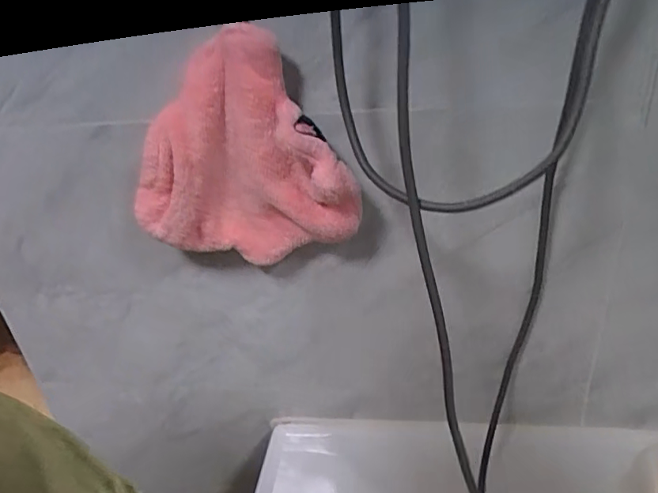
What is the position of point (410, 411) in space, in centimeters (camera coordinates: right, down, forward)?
(8.6, 17.5, 57.6)

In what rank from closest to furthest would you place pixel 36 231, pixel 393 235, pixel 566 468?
1. pixel 393 235
2. pixel 36 231
3. pixel 566 468

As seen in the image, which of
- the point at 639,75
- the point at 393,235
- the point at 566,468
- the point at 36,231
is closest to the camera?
the point at 639,75

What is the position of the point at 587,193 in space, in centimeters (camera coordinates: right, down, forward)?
(20.7, -4.3, 43.3)

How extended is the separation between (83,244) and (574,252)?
1.460ft

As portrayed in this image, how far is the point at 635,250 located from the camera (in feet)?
1.498

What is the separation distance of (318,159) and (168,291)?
0.237m

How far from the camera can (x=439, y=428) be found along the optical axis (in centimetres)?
57.4

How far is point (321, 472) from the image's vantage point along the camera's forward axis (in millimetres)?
585

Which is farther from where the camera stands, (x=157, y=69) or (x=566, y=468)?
(x=566, y=468)

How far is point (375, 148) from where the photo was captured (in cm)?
46.1

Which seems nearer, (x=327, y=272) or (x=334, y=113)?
(x=334, y=113)

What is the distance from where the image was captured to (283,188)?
417 millimetres

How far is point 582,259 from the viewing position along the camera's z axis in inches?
18.24

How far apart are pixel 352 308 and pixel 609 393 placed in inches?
10.48

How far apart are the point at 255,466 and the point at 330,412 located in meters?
0.143

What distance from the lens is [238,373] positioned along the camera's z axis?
1.911ft

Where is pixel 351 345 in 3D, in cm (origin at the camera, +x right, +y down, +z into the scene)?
(2.2, 9.9, 53.8)

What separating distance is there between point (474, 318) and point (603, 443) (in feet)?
0.692

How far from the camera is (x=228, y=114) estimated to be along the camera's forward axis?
15.87 inches

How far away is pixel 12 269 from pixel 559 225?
1.710 ft

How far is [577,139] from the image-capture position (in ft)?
1.321

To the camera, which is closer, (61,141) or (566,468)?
(61,141)
